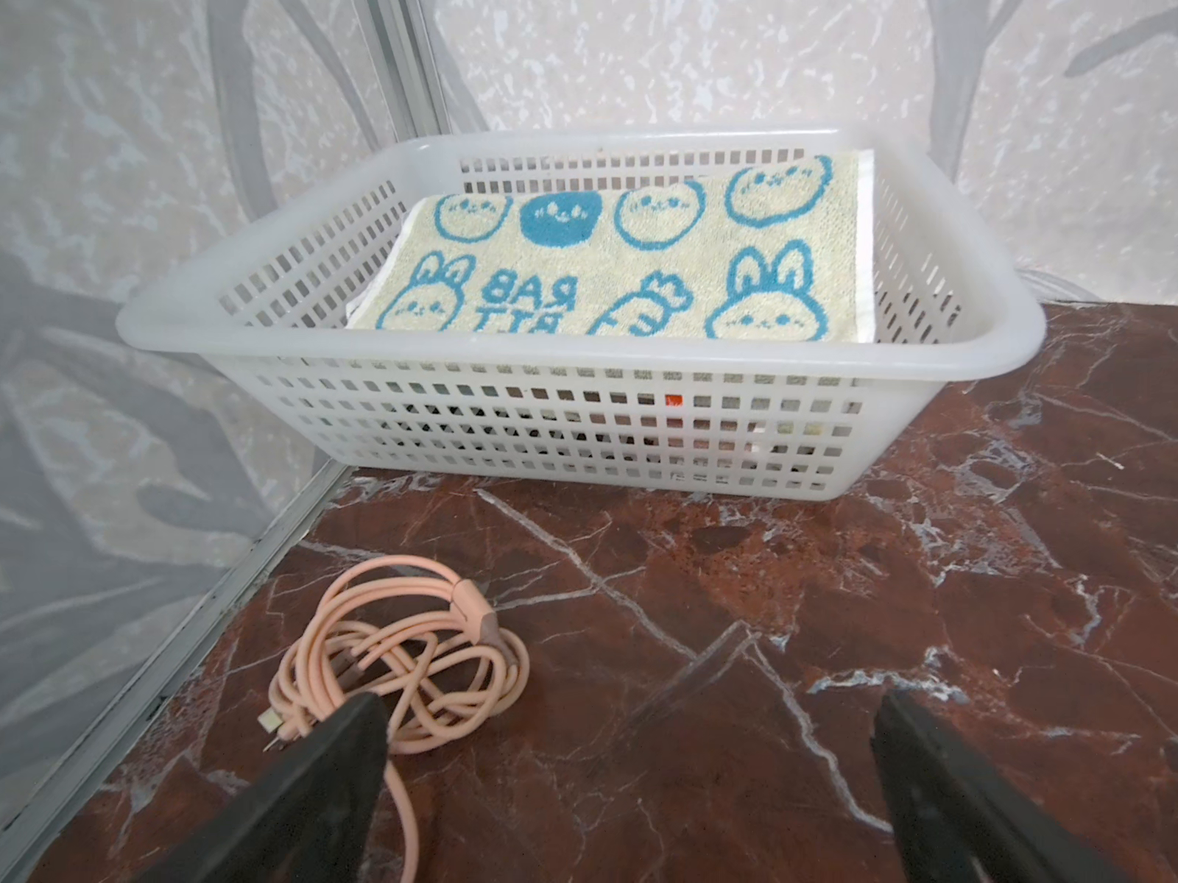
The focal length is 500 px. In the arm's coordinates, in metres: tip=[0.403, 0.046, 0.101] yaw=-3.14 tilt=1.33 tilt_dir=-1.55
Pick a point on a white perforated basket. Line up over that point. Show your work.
White perforated basket: at (644, 412)
Where the gripper would land: (644, 856)
Error right in the picture ≈ 0.006 m
Error up in the picture ≈ 0.112 m
Picture right, in the arm's axes = (cos(yaw), sin(yaw)) = (cos(-3.14), sin(-3.14)) = (-1.000, -0.002)
Picture up, in the arm's axes = (-sin(yaw), cos(yaw)) = (0.002, -1.000)
Move = error right × picture right + error up × picture up = 0.006 × (-1.000, -0.002) + 0.112 × (0.002, -1.000) = (-0.006, -0.112) m
Goal = tip + move = (0.403, 0.046) + (-0.006, -0.112) = (0.397, -0.066) m
Length of the move = √((-0.006)² + (-0.112)²) = 0.112 m
Already lined up (within 0.02 m)? 0.112 ≥ 0.02, so no
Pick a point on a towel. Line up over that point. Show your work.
Towel: at (738, 255)
Where the gripper would land: (644, 856)
Error right in the picture ≈ 0.053 m
Error up in the picture ≈ 0.190 m
Picture right, in the arm's axes = (cos(yaw), sin(yaw)) = (cos(-3.14), sin(-3.14)) = (-1.000, -0.002)
Picture up, in the arm's axes = (-sin(yaw), cos(yaw)) = (0.002, -1.000)
Move = error right × picture right + error up × picture up = 0.053 × (-1.000, -0.002) + 0.190 × (0.002, -1.000) = (-0.053, -0.190) m
Goal = tip + move = (0.403, 0.046) + (-0.053, -0.190) = (0.350, -0.144) m
Length of the move = √((-0.053)² + (-0.190)²) = 0.197 m
Already lined up (within 0.02 m)? 0.197 ≥ 0.02, so no
